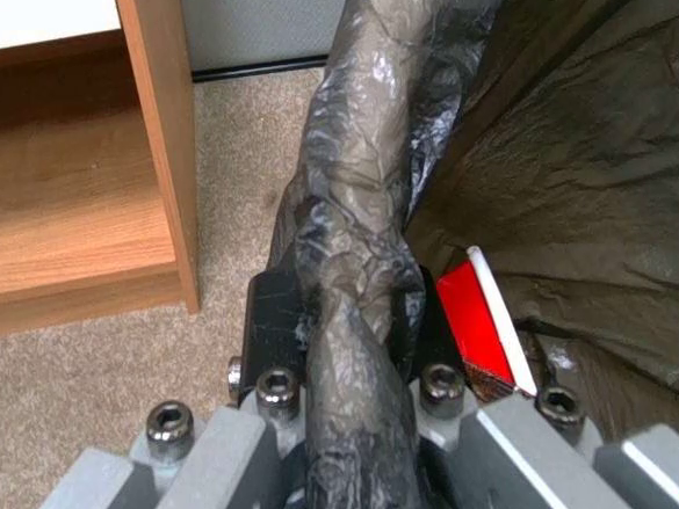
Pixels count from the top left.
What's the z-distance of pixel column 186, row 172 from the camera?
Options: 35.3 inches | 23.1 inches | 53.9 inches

23.1 inches

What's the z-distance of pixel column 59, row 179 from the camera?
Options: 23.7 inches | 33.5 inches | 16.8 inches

23.7 inches

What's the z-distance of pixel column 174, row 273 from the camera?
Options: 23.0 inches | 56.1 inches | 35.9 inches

23.0 inches

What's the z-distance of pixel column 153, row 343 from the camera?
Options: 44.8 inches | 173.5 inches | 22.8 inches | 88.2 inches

22.8 inches

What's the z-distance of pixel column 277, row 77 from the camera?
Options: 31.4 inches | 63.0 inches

31.4 inches

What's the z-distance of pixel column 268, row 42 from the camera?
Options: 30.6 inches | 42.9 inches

30.6 inches

